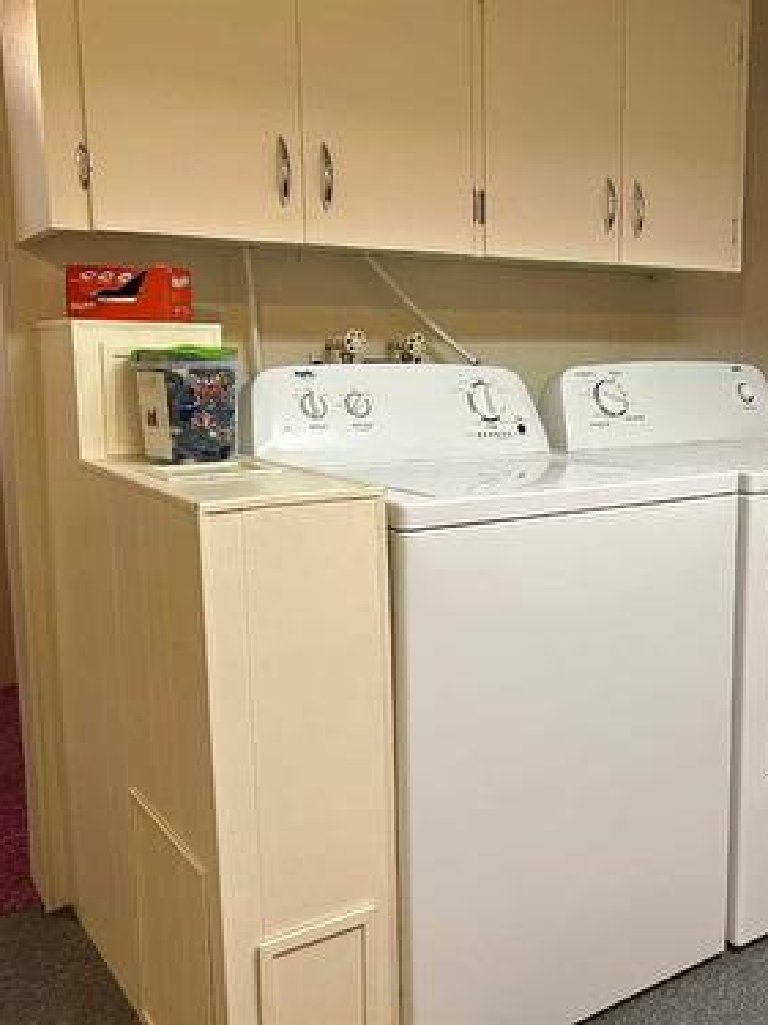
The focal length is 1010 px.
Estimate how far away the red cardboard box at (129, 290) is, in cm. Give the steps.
Endpoints: (64, 292), (193, 294)
Actual size: about 22.2 cm
Size in pixels = sqrt((193 - 64)^2 + (294 - 292)^2) = 129 px
Depth = focal length * actual size / size in pixels = 1010 * 22.2 / 129 = 173.8 cm
